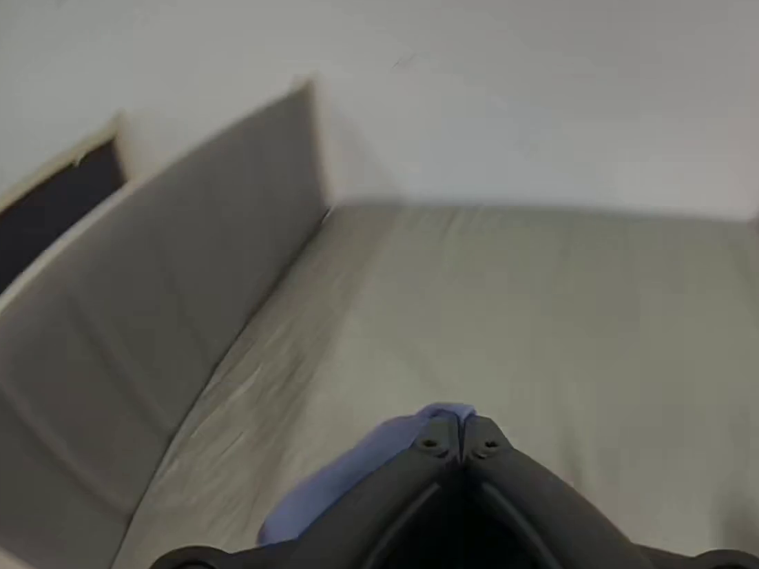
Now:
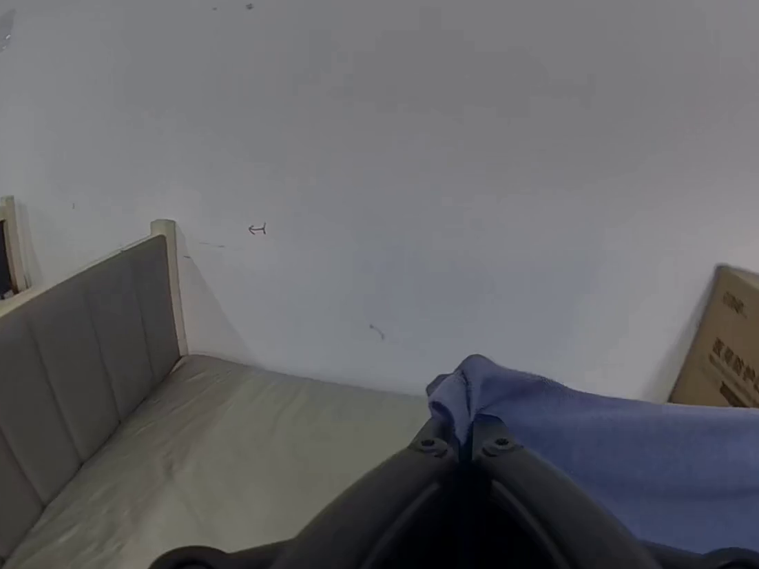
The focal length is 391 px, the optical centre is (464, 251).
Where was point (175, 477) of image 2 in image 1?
[356, 298]
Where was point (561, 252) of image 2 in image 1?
[688, 61]
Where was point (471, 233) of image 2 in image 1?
[607, 44]
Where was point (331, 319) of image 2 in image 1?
[481, 140]
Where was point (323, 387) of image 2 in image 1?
[477, 207]
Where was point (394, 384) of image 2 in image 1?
[543, 199]
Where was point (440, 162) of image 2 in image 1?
out of view
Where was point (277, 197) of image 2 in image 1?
[419, 30]
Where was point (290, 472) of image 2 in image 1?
[470, 275]
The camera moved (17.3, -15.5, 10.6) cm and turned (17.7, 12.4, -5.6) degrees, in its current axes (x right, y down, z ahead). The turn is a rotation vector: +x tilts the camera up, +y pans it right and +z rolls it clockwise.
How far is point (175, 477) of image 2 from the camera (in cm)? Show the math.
Match in image 1: (356, 298)
Lens distortion: too large to triangulate
Depth ≈ 54.9 cm
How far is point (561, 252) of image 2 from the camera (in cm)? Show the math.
Match in image 1: (688, 61)
Lens distortion: too large to triangulate
Depth ≈ 94.3 cm
